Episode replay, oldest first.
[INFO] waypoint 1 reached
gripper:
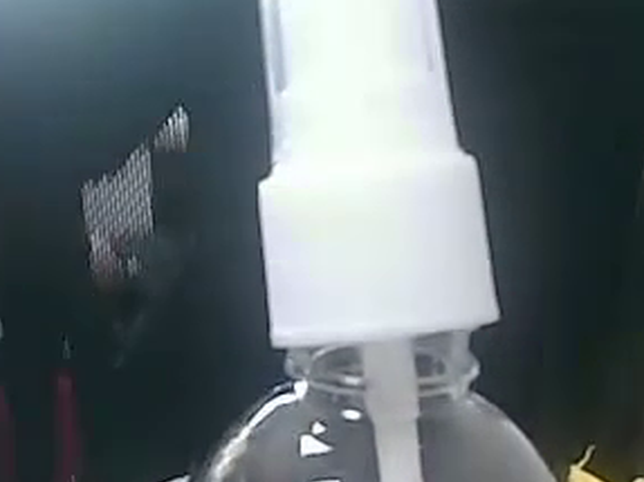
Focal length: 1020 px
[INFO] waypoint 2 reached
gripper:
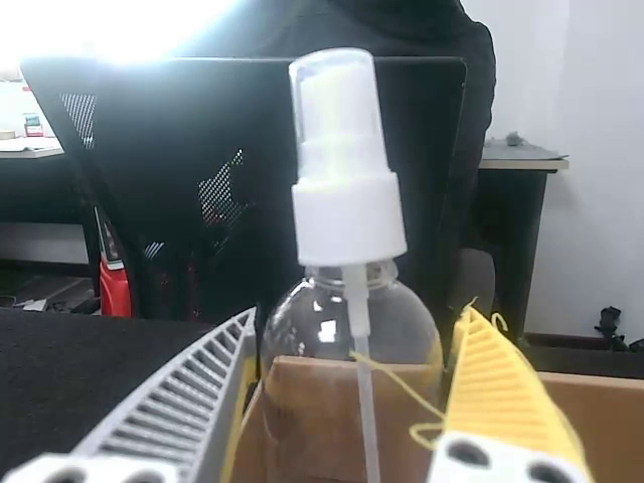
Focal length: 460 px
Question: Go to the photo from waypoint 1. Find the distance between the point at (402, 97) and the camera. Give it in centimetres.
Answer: 10.6 centimetres

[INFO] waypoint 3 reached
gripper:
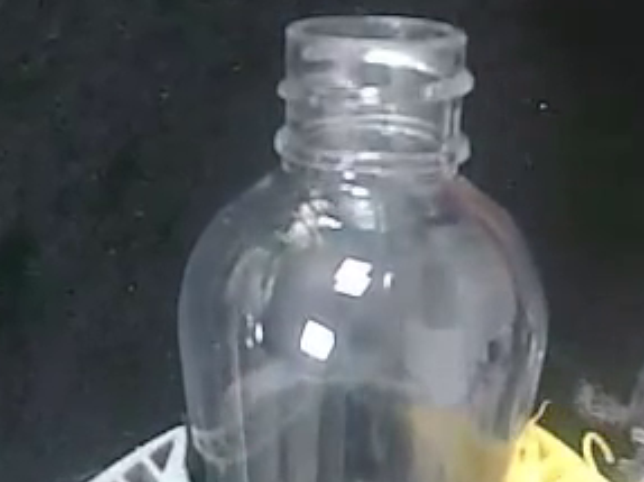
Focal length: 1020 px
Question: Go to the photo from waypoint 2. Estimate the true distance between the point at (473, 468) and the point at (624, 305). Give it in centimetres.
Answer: 156.4 centimetres

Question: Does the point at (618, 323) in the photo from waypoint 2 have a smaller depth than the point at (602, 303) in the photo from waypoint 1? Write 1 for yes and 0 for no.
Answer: 0

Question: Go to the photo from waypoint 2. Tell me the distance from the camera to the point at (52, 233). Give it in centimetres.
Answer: 196.1 centimetres

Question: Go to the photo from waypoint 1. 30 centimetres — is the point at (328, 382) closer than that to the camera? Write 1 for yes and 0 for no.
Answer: 1

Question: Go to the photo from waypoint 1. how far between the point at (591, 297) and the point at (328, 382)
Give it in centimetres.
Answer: 38.0 centimetres

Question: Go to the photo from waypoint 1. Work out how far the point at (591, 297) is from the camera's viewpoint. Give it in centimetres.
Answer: 46.7 centimetres

